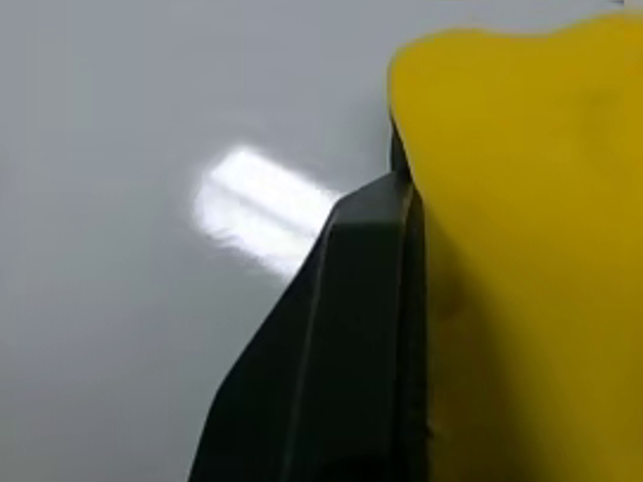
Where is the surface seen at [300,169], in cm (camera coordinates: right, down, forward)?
(-0.3, -1.0, 12.9)

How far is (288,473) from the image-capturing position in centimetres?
6.5

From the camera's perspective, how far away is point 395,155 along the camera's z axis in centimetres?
11.2

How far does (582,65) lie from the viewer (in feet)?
0.323

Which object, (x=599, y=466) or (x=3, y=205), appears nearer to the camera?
(x=599, y=466)

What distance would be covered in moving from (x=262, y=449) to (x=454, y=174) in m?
0.040

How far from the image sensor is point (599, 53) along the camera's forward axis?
99mm

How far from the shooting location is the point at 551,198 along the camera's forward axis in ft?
0.310

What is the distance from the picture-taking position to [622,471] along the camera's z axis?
8.7 cm

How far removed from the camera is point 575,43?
3.93 inches

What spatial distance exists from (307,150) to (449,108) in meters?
0.034

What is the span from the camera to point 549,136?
0.097 metres

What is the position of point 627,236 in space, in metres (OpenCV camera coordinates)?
(0.031, 0.000, 0.091)

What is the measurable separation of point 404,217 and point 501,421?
0.88 inches

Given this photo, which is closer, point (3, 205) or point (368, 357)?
point (368, 357)

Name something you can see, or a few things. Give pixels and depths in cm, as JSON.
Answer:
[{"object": "eraser", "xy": [577, 376], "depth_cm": 8.9}]
